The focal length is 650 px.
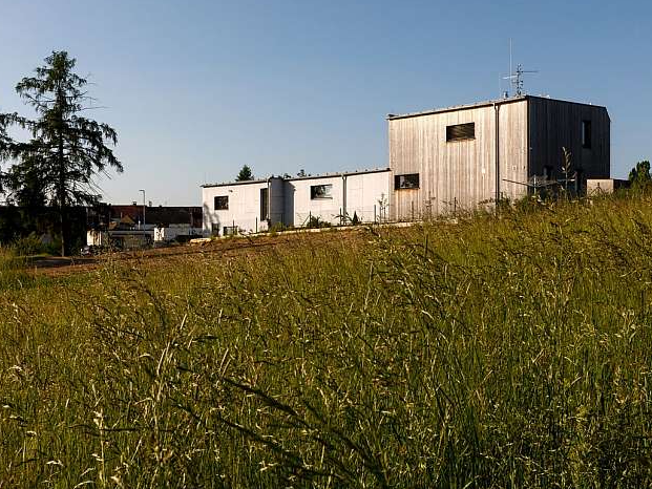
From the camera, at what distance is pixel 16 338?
481 cm

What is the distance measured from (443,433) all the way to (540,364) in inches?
28.6

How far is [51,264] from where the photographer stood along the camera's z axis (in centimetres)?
1866

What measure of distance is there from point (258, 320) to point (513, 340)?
4.53ft

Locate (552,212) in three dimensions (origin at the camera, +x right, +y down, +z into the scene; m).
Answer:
(2.10, -0.30, 6.03)

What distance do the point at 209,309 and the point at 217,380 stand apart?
2.05 metres

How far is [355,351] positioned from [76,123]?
34.0 meters

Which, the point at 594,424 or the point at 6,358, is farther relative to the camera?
the point at 6,358

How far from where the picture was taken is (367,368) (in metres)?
2.81

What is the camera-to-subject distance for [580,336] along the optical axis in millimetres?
2832

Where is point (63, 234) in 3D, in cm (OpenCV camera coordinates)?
(-1282, -49, 3213)

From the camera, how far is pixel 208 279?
5.52m

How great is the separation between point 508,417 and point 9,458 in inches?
79.5

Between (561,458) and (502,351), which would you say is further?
(502,351)

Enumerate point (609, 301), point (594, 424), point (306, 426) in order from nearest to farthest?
point (306, 426) → point (594, 424) → point (609, 301)

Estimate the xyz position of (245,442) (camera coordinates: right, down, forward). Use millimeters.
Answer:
(-297, 728, 2418)

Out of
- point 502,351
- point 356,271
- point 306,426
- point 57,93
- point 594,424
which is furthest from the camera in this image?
point 57,93

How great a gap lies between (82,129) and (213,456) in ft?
112

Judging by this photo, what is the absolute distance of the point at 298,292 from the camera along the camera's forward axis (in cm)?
367

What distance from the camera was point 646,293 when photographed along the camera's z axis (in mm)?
4085

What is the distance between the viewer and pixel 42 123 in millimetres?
32941

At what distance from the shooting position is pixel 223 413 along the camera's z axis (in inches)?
89.6

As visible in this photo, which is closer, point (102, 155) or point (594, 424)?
point (594, 424)
